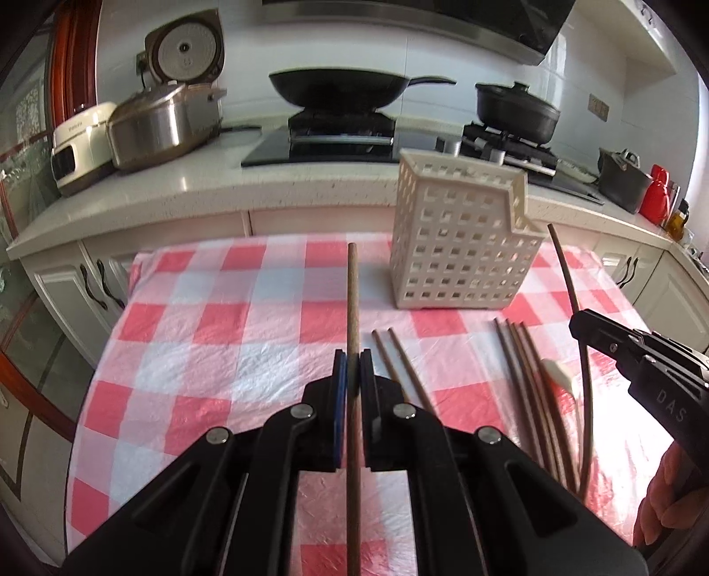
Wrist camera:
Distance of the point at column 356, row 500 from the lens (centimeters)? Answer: I'd say 9.5 centimeters.
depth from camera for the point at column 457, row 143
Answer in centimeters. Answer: Maybe 40.1 centimeters.
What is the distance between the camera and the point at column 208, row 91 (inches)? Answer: 18.5 inches or so.
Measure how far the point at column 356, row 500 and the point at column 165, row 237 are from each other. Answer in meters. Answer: Looks like 0.439 meters.
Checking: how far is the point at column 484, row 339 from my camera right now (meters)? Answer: It's roughly 0.258 meters from the lens.
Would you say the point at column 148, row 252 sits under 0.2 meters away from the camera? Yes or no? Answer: No
